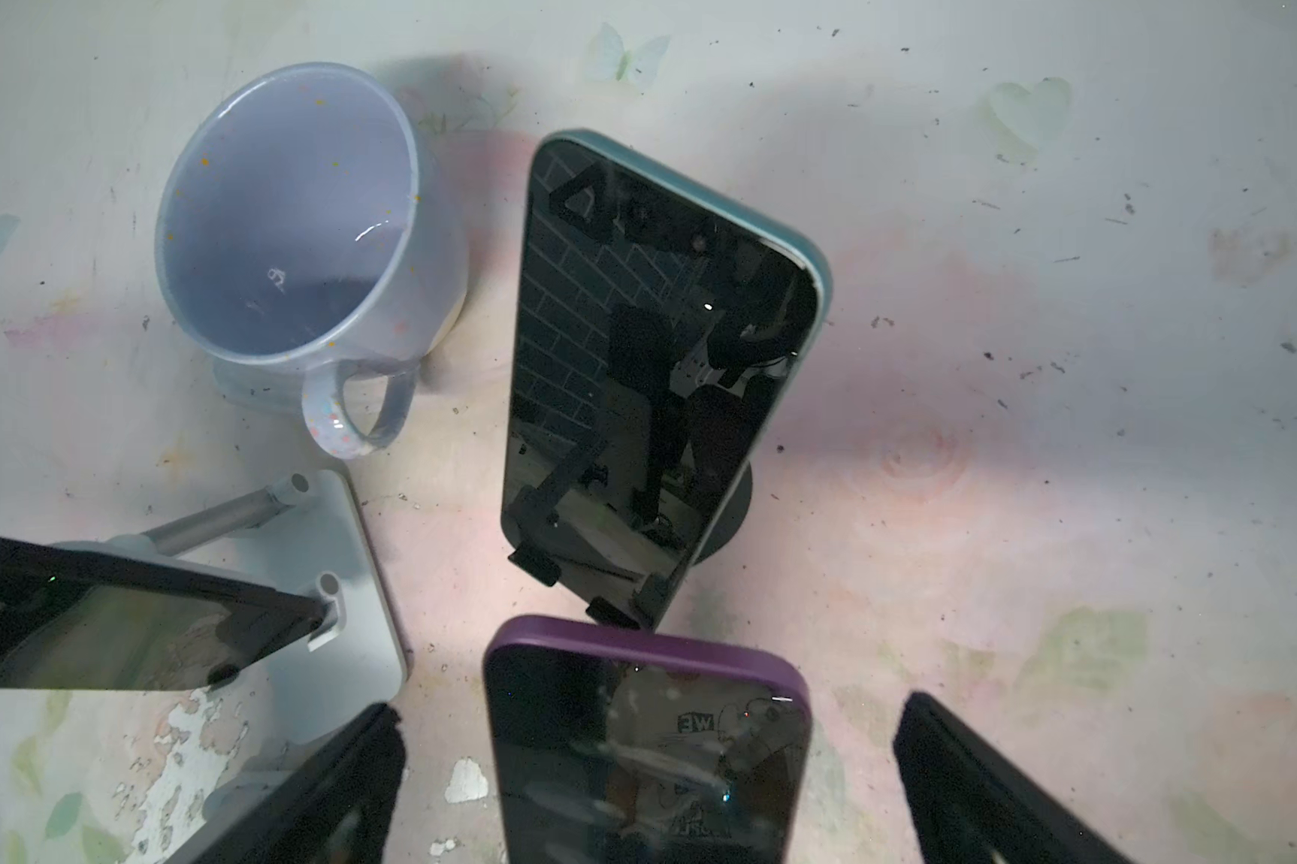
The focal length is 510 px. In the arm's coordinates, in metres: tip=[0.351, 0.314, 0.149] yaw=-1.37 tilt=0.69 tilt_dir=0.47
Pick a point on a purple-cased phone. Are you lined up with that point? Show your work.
Purple-cased phone: at (651, 750)
Where the gripper would land, going straight down: (646, 705)
Offset right in the picture ≈ -0.001 m
Offset up in the picture ≈ -0.011 m
Picture right, in the arm's axes = (cos(yaw), sin(yaw)) = (cos(-1.37), sin(-1.37)) = (0.199, -0.980)
Picture up, in the arm's axes = (-sin(yaw), cos(yaw)) = (0.980, 0.199)
Move = offset right × picture right + offset up × picture up = -0.001 × (0.199, -0.980) + (-0.011) × (0.980, 0.199) = (-0.011, -0.001) m
Target = tip + move = (0.351, 0.314) + (-0.011, -0.001) = (0.340, 0.313) m
Length of the move = √((-0.011)² + (-0.001)²) = 0.011 m
Lined up (within 0.02 m)? 0.011 < 0.02, so yes
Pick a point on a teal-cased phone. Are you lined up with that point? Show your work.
Teal-cased phone: at (651, 354)
Where the gripper would land, going straight down: (646, 705)
Offset right in the picture ≈ 0.000 m
Offset up in the picture ≈ 0.072 m
Picture right, in the arm's axes = (cos(yaw), sin(yaw)) = (cos(-1.37), sin(-1.37)) = (0.199, -0.980)
Picture up, in the arm's axes = (-sin(yaw), cos(yaw)) = (0.980, 0.199)
Move = offset right × picture right + offset up × picture up = 0.000 × (0.199, -0.980) + 0.072 × (0.980, 0.199) = (0.071, 0.014) m
Target = tip + move = (0.351, 0.314) + (0.071, 0.014) = (0.422, 0.328) m
Length of the move = √(0.071² + 0.014²) = 0.072 m
Lined up (within 0.02 m)? 0.072 ≥ 0.02, so no
